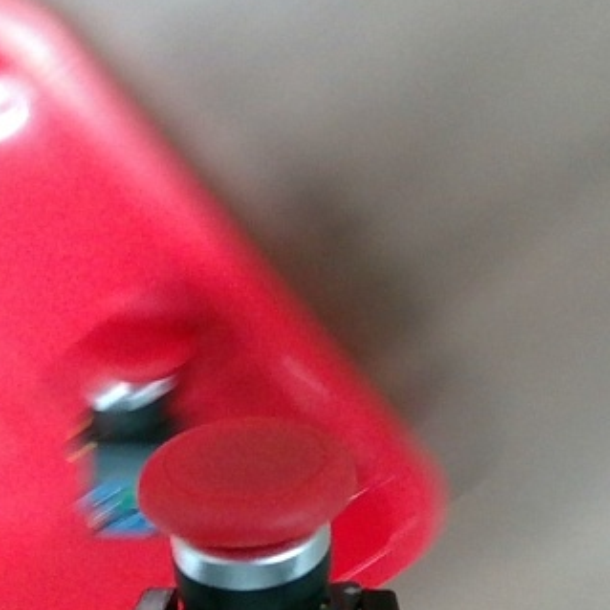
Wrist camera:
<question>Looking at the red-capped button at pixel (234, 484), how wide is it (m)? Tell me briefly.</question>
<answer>The red-capped button at pixel (234, 484) is roughly 0.038 m across.</answer>
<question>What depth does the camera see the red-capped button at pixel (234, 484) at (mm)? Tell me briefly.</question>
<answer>The red-capped button at pixel (234, 484) lies at roughly 127 mm from the camera.</answer>
